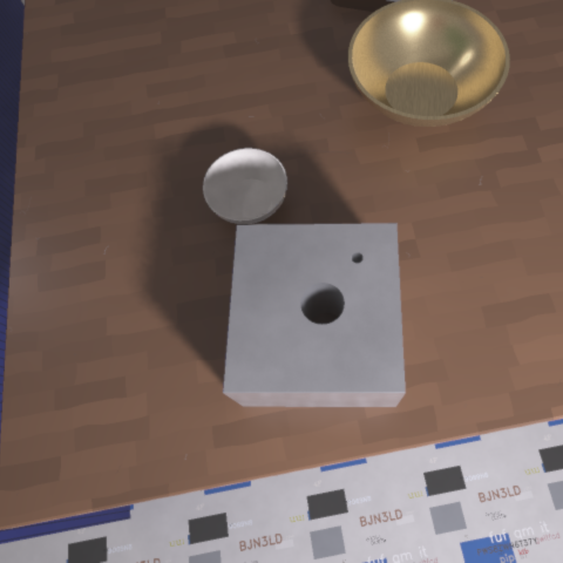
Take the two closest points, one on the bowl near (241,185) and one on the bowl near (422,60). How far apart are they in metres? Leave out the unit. 0.110
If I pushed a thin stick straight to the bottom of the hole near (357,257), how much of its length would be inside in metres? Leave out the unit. 0.016
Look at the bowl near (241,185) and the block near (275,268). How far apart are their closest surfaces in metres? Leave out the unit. 0.029
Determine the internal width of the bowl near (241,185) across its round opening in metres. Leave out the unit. 0.082
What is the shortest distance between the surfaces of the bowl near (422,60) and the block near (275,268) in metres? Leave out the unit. 0.131
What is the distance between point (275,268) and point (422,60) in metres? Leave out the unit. 0.337
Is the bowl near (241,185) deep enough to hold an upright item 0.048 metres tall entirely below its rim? No.
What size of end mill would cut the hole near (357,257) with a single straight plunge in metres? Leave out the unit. 0.010
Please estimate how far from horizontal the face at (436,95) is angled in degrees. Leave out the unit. 0
